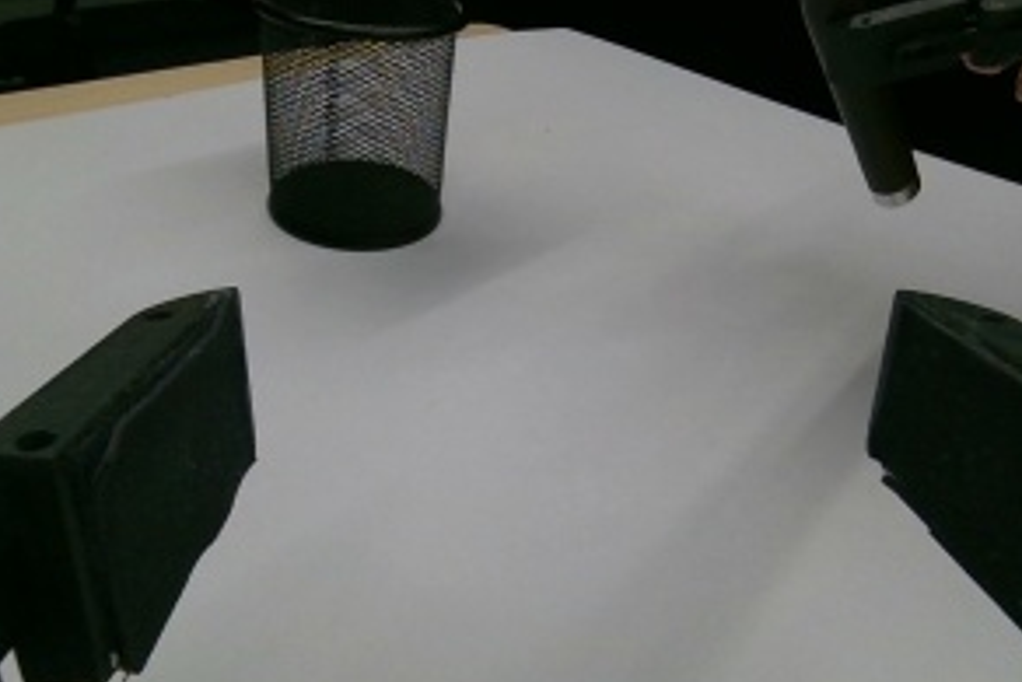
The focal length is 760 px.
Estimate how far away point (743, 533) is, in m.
0.24
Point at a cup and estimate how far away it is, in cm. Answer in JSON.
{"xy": [358, 29], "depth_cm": 28.2}
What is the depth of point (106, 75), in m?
1.02
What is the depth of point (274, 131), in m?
0.32
